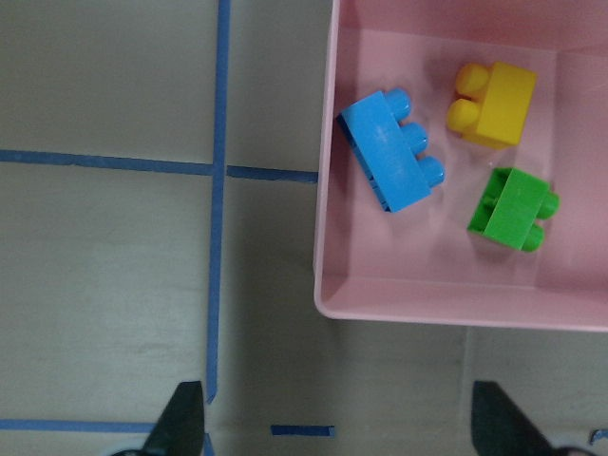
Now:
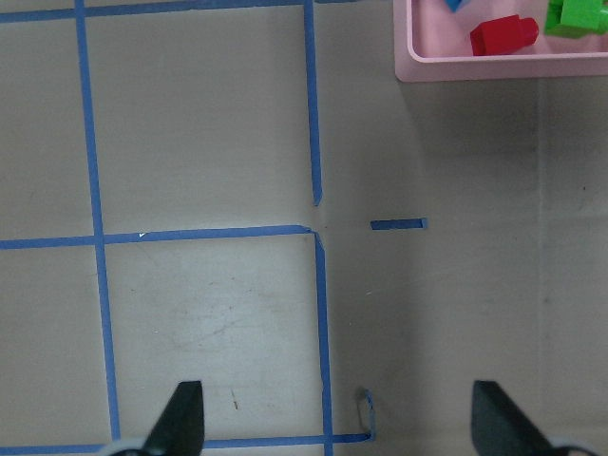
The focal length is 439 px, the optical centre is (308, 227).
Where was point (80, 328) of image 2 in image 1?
out of view
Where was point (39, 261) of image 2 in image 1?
out of view
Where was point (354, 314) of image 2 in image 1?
out of view
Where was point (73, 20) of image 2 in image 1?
out of view
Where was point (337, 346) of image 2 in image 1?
out of view
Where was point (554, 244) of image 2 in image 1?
hidden
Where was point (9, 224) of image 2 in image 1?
out of view
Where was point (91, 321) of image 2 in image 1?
out of view
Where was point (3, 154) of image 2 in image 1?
out of view
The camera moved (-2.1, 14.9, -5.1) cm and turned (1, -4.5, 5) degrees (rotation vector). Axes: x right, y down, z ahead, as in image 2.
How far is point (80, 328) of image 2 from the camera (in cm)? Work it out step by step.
Match in image 1: out of view, so can't triangulate
Estimated depth: about 49.4 cm
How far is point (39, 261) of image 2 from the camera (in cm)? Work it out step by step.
Match in image 1: out of view, so can't triangulate
Estimated depth: about 48.7 cm
